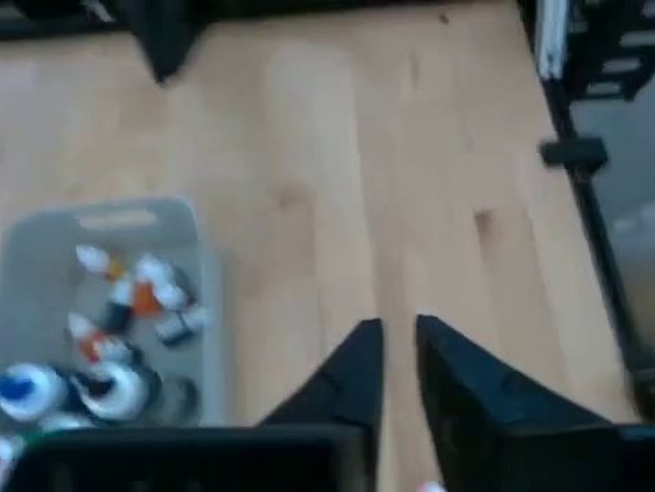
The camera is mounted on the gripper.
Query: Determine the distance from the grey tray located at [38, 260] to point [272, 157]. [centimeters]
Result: 20.2 centimeters
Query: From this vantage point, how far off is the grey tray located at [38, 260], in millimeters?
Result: 332 millimeters
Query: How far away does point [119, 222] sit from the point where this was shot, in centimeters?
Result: 34.0 centimeters
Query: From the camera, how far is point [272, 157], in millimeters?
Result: 416 millimeters
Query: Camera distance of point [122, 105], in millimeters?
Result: 452 millimeters
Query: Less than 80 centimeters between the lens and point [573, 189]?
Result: Yes
